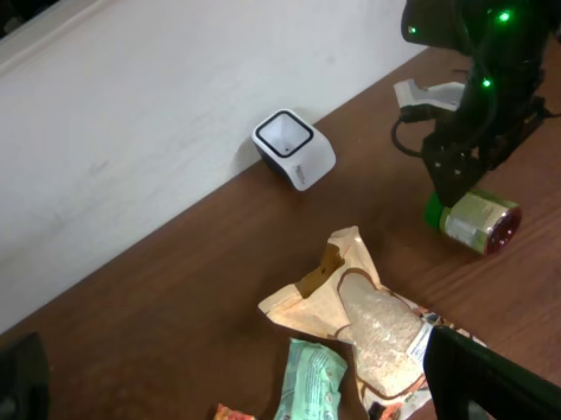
Input: Explaining to a person looking back at the camera: is the pale green packet at (x=314, y=371) on their left or right relative to the jar?
Output: right
Input: If the jar were nudged slightly to the right in the image, would the gap between it and the pale green packet at (x=314, y=371) in the photo shrink?
Output: no
Input: With y growing downward, would a filter keeping objects whose y is smaller than the y of the pale green packet at (x=314, y=371) keep the jar?
Output: yes
